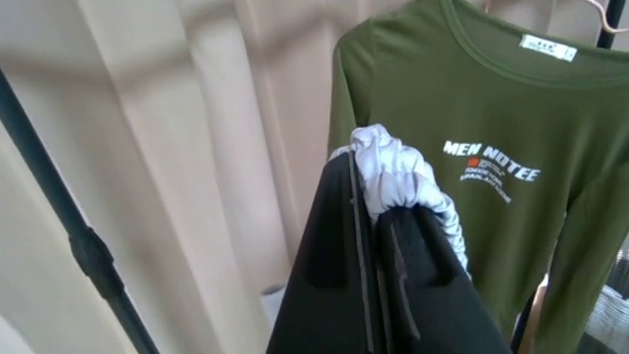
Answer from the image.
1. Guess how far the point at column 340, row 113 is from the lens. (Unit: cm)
About 61.5 centimetres.
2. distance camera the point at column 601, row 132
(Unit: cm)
About 45.9 centimetres.
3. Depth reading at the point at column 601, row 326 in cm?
About 73.3 centimetres.
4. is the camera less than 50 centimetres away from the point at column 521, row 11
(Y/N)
N.
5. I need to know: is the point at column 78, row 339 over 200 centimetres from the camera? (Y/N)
N.
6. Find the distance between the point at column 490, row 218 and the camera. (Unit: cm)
About 59.0 centimetres.
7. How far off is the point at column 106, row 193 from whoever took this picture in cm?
About 61.6 centimetres.
